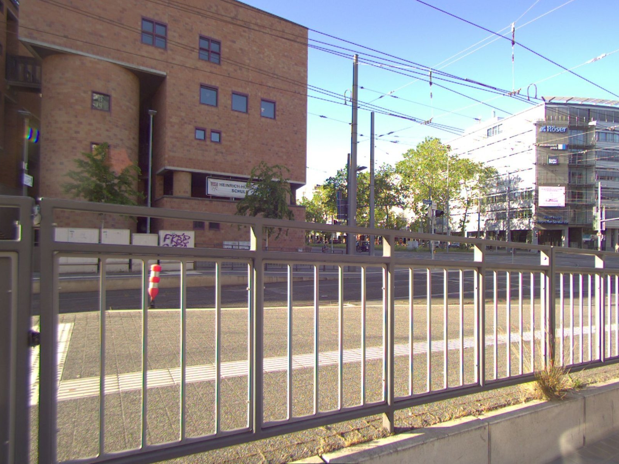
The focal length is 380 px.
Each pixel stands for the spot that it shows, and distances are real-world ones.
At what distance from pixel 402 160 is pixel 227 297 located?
65.8 metres

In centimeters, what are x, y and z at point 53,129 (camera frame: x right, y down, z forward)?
(-1669, -642, 2544)

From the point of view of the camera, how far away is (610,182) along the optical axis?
65.2 meters

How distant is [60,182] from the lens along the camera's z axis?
20.8 m

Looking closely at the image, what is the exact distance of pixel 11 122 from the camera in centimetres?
3461

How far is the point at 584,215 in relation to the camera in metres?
65.7

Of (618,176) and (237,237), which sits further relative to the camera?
(618,176)

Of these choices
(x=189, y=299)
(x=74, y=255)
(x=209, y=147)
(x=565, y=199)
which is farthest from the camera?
(x=565, y=199)

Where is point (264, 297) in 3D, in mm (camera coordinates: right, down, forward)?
(-1041, 1451, 8793)

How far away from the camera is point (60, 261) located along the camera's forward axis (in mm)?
11857

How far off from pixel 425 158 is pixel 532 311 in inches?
2491

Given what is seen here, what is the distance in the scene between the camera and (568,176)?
2688 inches

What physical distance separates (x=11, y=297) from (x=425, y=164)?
206 ft

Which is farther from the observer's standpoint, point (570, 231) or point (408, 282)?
point (570, 231)

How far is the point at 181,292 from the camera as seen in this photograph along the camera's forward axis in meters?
9.42

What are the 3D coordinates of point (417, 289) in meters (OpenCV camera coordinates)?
(3.01, 1.54, 10.49)

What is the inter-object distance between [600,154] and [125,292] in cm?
7972

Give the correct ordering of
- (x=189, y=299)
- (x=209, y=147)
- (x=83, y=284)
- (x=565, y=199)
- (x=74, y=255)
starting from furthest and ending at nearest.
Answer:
(x=565, y=199)
(x=209, y=147)
(x=74, y=255)
(x=83, y=284)
(x=189, y=299)

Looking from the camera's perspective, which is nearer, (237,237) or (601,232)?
(237,237)

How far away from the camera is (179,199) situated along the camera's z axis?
1134 inches

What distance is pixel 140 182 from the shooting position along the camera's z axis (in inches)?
1330

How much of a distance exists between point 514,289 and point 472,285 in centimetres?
119

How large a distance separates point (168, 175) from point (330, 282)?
994 inches
